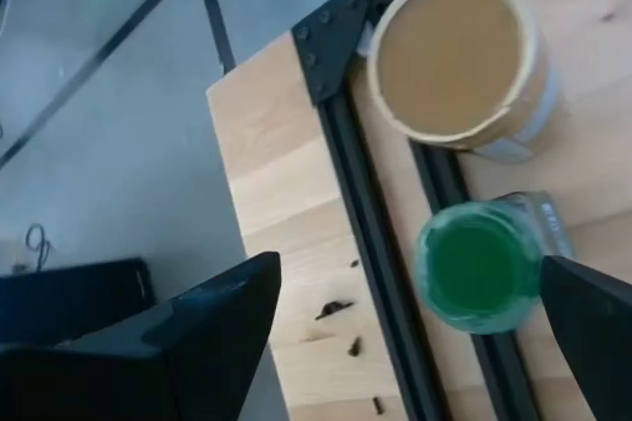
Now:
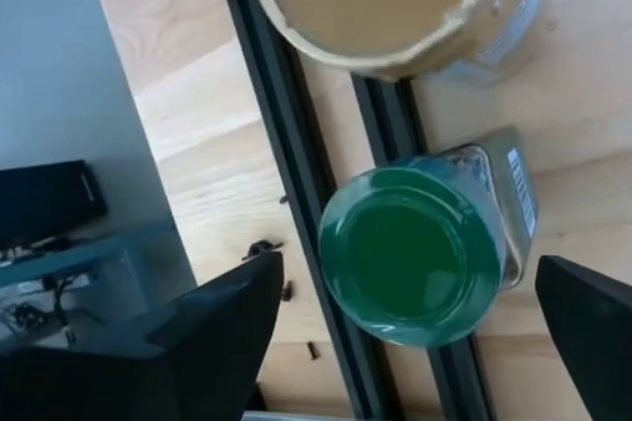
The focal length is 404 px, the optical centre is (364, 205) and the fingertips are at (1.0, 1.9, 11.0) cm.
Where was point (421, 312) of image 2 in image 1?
[491, 305]
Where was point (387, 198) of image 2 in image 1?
[459, 223]
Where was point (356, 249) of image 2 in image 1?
[440, 262]
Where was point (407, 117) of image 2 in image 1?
[458, 187]
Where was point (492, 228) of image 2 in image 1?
[537, 240]
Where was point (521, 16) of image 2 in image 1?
[543, 109]
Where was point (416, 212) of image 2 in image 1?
[481, 230]
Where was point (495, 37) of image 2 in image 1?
[527, 122]
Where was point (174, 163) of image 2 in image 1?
[258, 238]
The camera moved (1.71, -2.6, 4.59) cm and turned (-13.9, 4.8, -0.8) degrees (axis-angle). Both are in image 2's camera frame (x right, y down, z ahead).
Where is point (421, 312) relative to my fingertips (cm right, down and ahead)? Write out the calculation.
In image 1: (491, 305)
Lens distortion: small
Corrected for the turn = (491, 305) rotated by (13.9, -4.8, 0.8) degrees = (451, 205)
Parallax in y = 205 - 312 = -107 px
Pixels from centre = 205 - 205 = 0 px
Depth = (focal length × move down - pixels from centre × move ahead) / parallax = (404 × (-2.6) - 0 × 4.59) / (-107) = (-1050.4 - 0) / (-107) = -1050.4 / (-107) = 9.8 cm
Right of the camera = (x - centre x) × depth / focal length = (421 - 364) × 9.8 / 404 = 1.4 cm
Down from the camera = (y - centre y) × depth / focal length = (312 - 205) × 9.8 / 404 = 2.6 cm
From the fingertips = (right, down, depth) - fingertips = (1.4, 2.6, 9.8) - (1.0, 1.9, 11.0) = (0.4, 0.7, -1.2) cm
Is that point where the fingertips would close? yes
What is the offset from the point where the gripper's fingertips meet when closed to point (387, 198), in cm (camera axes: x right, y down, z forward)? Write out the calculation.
In image 1: (459, 223)
Lens distortion: small
Corrected for the turn = (459, 223) rotated by (13.9, -4.8, 0.8) degrees = (426, 125)
Parallax in y = 125 - 198 = -73 px
Pixels from centre = 125 - 205 = -80 px
Depth = (focal length × move down - pixels from centre × move ahead) / parallax = (404 × (-2.6) - (-80) × 4.59) / (-73) = (-1050.4 - (-367.2)) / (-73) = -683.2 / (-73) = 9.4 cm
Right of the camera = (x - centre x) × depth / focal length = (387 - 364) × 9.4 / 404 = 0.5 cm
Down from the camera = (y - centre y) × depth / focal length = (198 - 205) × 9.4 / 404 = -0.2 cm
From the fingertips = (right, down, depth) - fingertips = (0.5, -0.2, 9.4) - (1.0, 1.9, 11.0) = (-0.5, -2.1, -1.6) cm
Is that point where the fingertips would close? no
